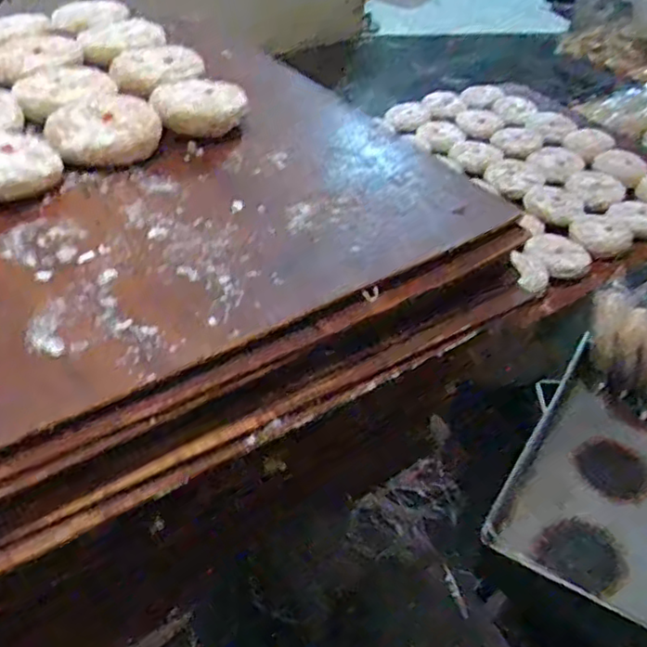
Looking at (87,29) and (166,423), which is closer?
(166,423)

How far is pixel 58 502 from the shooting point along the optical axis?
0.37 m

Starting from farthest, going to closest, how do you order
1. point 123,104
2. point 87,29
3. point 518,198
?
1. point 518,198
2. point 87,29
3. point 123,104

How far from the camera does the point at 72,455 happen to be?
0.37m

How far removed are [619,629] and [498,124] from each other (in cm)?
96.8

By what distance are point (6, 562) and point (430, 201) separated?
1.254 ft

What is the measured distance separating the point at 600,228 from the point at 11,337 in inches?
32.33

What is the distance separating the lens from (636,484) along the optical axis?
0.73 m

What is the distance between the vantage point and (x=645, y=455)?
75.1 centimetres

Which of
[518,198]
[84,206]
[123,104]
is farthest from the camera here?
[518,198]

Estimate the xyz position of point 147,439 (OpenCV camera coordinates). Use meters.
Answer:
(-0.103, 0.068, 0.393)

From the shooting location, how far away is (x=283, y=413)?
0.44m

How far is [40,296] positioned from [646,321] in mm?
630

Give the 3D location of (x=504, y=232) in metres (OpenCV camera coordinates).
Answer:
(0.143, -0.072, 0.531)

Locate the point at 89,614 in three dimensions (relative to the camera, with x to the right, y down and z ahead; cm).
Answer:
(-21.6, 26.9, 61.9)

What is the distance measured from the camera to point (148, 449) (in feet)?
1.29

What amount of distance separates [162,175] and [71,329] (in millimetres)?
188

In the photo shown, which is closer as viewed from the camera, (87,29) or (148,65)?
(148,65)

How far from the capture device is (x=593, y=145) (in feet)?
3.91

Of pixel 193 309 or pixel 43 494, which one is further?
pixel 193 309

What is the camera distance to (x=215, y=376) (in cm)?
40.8

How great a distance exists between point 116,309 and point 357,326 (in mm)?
159

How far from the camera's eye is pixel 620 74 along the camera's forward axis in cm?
210.7
